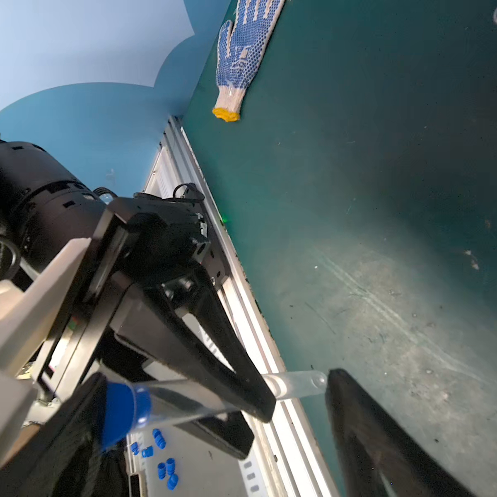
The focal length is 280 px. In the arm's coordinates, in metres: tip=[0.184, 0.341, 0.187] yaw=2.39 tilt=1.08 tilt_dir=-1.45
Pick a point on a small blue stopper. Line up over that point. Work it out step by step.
Small blue stopper: pixel (126, 408)
Where the gripper would land: (425, 332)
Gap right in the image ≈ -0.014 m
Gap up in the image ≈ -0.004 m
Image right, in the arm's axes = (cos(yaw), sin(yaw)) = (cos(2.39), sin(2.39)) = (-0.731, 0.683)
Image up, in the arm's axes = (-sin(yaw), cos(yaw)) = (-0.683, -0.731)
Move = gap right × image right + gap up × image up = -0.014 × (-0.731, 0.683) + (-0.004) × (-0.683, -0.731) = (0.013, -0.007) m
Goal = tip + move = (0.184, 0.341) + (0.013, -0.007) = (0.197, 0.334) m
Distance to move = √(0.013² + (-0.007)²) = 0.015 m
Lined up to begin with (within 0.02 m)? 0.015 < 0.02, so yes
